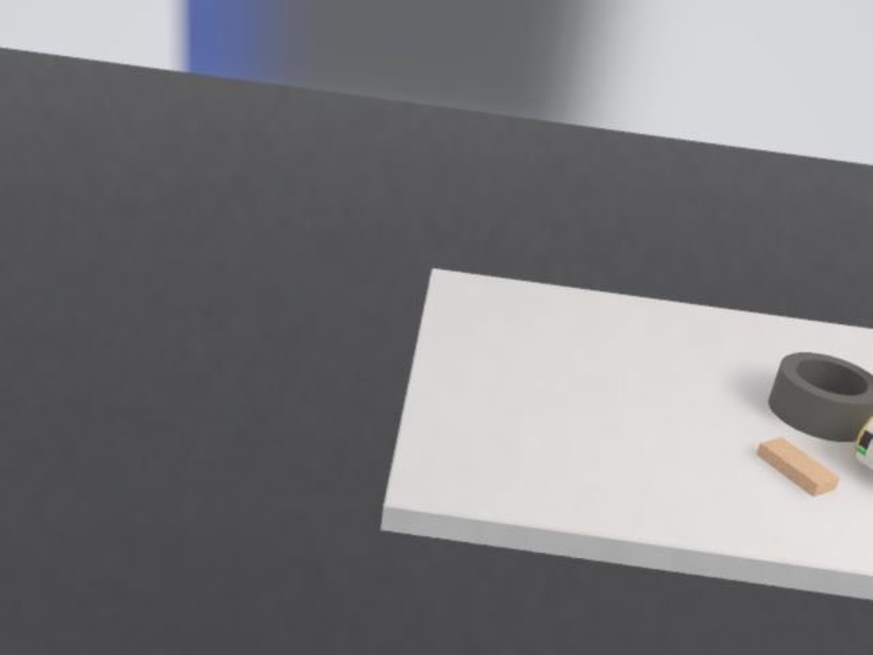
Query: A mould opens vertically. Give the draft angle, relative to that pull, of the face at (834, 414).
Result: 0°
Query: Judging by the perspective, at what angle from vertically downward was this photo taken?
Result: 63°
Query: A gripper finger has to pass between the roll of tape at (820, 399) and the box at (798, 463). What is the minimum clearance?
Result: 5.3 centimeters
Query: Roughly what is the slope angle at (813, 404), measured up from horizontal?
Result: 90°
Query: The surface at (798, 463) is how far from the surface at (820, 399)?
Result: 9.5 centimeters
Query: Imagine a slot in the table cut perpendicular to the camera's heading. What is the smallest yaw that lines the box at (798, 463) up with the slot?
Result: 60°
